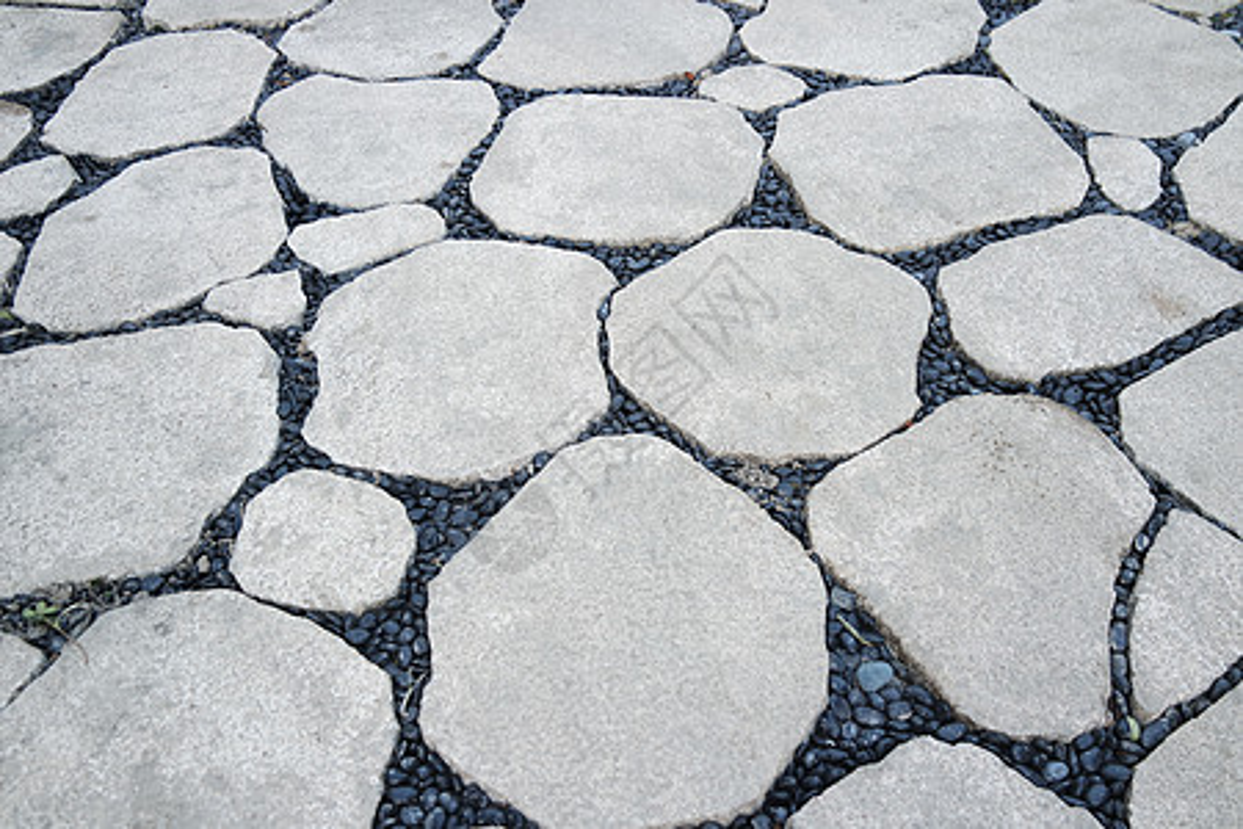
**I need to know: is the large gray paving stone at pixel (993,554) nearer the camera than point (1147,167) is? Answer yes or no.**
yes

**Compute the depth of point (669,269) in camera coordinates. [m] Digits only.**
1.68

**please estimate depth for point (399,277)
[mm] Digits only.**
1688

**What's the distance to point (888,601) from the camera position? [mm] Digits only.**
1324

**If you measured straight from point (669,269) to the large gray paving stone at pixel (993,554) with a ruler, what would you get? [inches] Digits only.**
24

